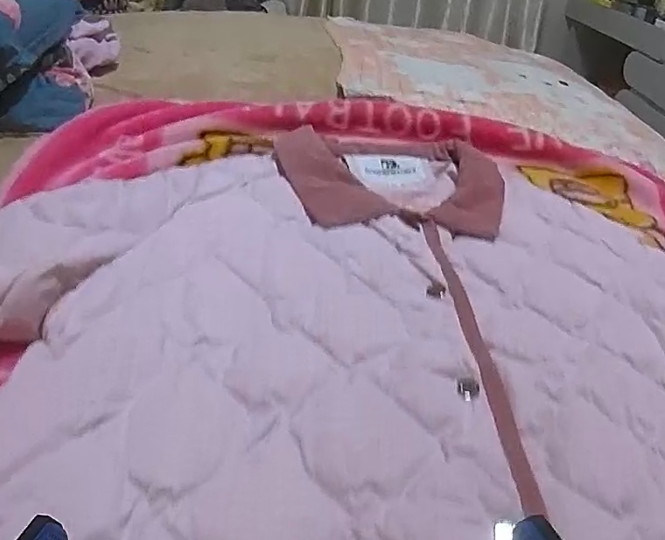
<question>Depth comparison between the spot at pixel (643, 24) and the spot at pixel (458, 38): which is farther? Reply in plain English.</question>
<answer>In this photo, of the spot at pixel (643, 24) and the spot at pixel (458, 38), the more distant one is the spot at pixel (643, 24).</answer>
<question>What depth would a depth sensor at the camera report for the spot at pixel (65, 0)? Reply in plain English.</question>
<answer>The camera sees the spot at pixel (65, 0) at a depth of 84.7 cm.</answer>
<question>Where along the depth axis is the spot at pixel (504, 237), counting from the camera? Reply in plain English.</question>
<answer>The camera depth at the spot at pixel (504, 237) is 47.2 cm.</answer>
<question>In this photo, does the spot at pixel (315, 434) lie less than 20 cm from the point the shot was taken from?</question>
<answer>Nope</answer>
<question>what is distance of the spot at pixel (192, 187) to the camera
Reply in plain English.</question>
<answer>The camera sees the spot at pixel (192, 187) at a depth of 47.6 cm.</answer>
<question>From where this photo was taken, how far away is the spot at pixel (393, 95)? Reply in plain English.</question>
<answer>Along the camera's viewing axis, the spot at pixel (393, 95) is 90.0 cm out.</answer>
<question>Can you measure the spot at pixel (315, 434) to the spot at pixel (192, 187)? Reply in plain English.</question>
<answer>The actual distance between the spot at pixel (315, 434) and the spot at pixel (192, 187) is close to 28.6 cm.</answer>
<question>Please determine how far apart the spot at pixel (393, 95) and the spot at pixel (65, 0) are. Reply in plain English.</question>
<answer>A straight line from the spot at pixel (393, 95) to the spot at pixel (65, 0) would be 63.6 cm long.</answer>
